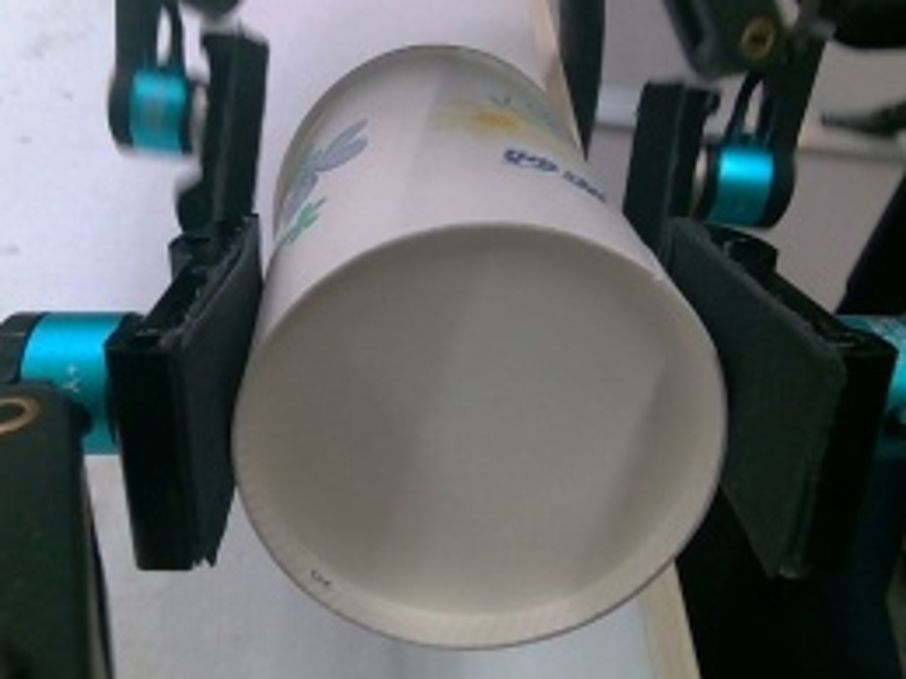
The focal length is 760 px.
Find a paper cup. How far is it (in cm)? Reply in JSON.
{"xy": [480, 414], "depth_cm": 8.0}
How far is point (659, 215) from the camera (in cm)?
13.2
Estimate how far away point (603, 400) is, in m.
0.080
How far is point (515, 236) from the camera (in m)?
0.074
